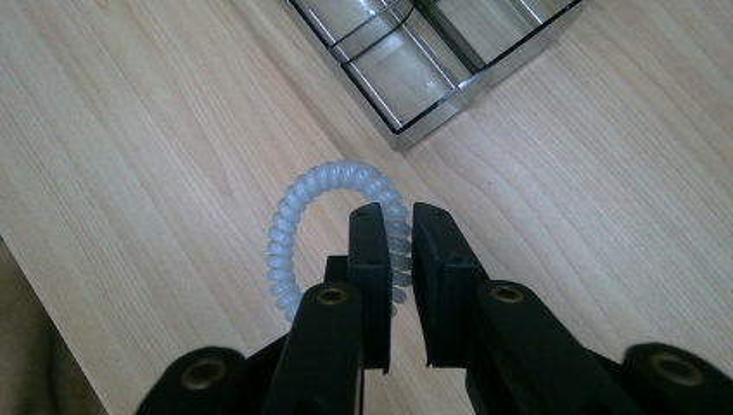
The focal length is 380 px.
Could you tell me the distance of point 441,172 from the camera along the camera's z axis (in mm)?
205

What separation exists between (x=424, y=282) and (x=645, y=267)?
0.17 metres

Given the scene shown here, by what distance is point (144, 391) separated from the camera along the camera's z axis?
0.20 m

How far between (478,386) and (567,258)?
0.15 metres

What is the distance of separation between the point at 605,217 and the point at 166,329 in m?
0.24

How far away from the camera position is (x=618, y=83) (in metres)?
0.21

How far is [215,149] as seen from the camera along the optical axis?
0.698ft

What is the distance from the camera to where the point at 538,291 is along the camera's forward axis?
0.20m

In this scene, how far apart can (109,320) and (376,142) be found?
0.577 feet

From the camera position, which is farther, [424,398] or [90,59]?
[90,59]

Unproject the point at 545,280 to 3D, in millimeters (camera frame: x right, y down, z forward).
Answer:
(94, 39, 196)

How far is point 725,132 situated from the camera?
7.91 inches

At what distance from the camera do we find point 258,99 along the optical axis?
0.21m

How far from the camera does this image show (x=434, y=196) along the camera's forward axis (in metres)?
0.20

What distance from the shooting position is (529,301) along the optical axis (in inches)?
2.62

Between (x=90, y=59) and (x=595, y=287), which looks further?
(x=90, y=59)

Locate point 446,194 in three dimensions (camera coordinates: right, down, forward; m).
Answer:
(0.044, -0.007, 0.204)

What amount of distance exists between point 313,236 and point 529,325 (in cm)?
15.4

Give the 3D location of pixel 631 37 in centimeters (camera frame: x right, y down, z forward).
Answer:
(14.9, -9.5, 20.9)

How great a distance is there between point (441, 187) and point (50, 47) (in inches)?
9.72

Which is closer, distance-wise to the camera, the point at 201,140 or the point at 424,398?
the point at 424,398
